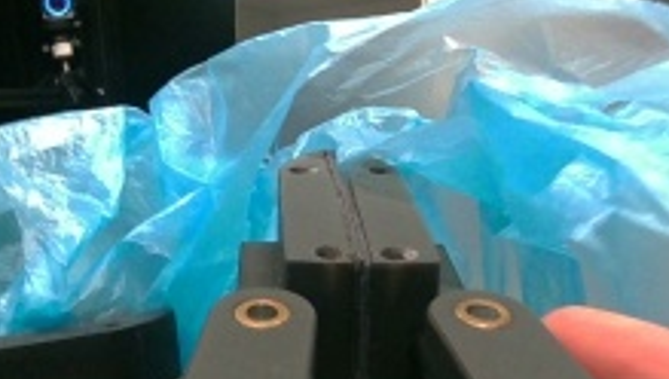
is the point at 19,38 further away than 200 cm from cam No.
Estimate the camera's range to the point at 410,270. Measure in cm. Around 8.1 cm.
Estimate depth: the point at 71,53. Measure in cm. Around 150.8 cm.
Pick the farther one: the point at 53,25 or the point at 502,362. The point at 53,25.
